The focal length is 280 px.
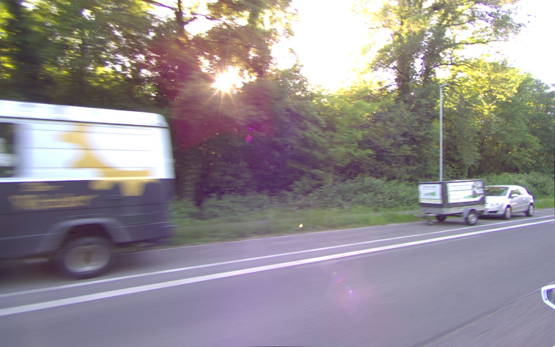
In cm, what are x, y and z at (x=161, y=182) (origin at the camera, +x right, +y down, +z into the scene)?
(-212, 12, 509)

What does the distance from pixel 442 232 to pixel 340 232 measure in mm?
2997

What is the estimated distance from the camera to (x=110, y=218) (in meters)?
4.69

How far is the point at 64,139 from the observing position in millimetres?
4469

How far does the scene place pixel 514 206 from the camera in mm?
12897

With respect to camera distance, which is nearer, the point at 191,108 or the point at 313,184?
the point at 191,108

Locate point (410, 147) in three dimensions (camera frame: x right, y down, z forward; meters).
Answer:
(10.93, -2.28, 23.84)

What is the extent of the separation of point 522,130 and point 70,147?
49.9 m

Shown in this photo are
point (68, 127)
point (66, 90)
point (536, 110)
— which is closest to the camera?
point (68, 127)

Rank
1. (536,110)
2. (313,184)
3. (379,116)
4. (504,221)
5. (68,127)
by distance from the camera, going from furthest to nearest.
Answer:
(536,110)
(379,116)
(313,184)
(504,221)
(68,127)

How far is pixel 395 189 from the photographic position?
1896 centimetres

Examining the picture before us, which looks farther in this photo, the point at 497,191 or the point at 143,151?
the point at 497,191

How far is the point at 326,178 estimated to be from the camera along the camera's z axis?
53.5ft

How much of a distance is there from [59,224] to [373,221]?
31.9 ft

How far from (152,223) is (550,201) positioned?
2745cm

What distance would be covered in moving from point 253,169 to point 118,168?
11690mm

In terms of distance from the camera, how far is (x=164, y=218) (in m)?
5.14

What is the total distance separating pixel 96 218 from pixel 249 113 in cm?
851

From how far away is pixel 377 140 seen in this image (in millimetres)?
21360

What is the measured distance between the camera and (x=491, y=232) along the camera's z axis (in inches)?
331

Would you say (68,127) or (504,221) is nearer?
(68,127)

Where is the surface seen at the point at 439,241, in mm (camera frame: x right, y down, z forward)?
(3988, 1568, 7106)

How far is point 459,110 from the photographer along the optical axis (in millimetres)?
22609
